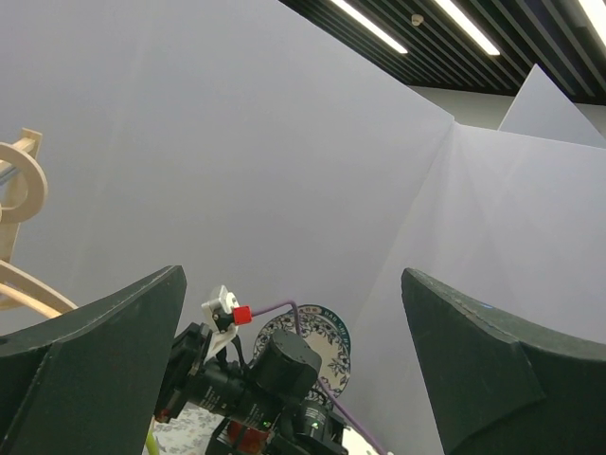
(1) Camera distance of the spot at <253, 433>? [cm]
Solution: Somewhere near 87.8 cm.
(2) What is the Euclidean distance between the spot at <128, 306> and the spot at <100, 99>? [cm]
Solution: Approximately 67.1 cm.
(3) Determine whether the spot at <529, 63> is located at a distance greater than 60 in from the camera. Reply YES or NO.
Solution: YES
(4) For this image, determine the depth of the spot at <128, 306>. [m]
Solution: I'd estimate 0.101 m.
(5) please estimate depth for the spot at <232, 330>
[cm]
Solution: Maybe 40.6 cm.
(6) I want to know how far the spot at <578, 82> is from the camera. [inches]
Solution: Around 120.6 in.
